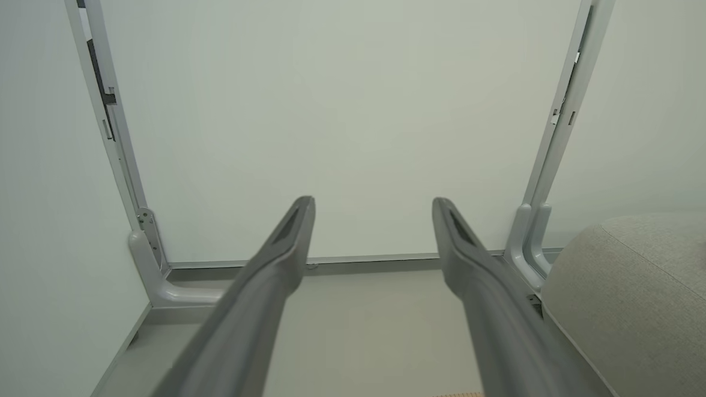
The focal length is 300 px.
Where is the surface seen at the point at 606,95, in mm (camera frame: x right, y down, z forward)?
(639, -260, 688)

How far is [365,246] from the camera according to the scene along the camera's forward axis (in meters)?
0.807

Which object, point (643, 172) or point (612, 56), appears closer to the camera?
point (612, 56)

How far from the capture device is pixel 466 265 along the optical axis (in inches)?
3.05

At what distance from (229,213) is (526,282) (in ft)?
2.610

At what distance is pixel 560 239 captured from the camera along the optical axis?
2.904 feet

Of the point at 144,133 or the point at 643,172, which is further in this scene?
the point at 643,172

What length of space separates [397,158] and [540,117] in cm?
37.1

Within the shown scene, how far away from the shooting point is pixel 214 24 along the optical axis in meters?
0.538

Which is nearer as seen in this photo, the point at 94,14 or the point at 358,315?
the point at 94,14

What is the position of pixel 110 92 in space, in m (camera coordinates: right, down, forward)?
(-0.469, -0.205, 0.562)

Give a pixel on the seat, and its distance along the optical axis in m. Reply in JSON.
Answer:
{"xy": [640, 296], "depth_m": 0.429}

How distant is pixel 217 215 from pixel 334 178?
11.61 inches

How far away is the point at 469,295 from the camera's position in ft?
0.249

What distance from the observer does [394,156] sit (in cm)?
69.9

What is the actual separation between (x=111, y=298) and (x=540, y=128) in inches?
38.72

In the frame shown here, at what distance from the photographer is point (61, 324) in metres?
0.413

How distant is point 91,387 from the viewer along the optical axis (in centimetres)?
46.2
